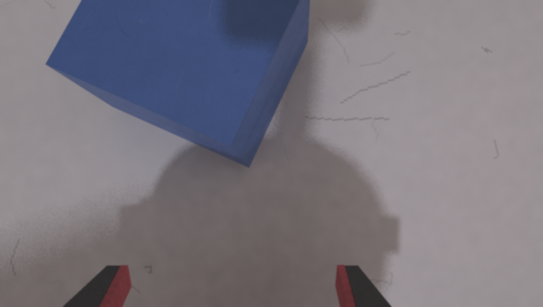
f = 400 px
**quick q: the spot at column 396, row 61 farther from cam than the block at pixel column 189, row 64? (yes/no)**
yes

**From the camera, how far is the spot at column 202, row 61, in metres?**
0.117 m

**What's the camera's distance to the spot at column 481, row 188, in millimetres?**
148 mm

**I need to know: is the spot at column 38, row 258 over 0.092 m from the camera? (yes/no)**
yes

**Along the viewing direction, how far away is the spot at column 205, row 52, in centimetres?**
11.7 cm

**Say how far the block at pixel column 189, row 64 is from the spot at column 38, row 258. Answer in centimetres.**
10.1 cm

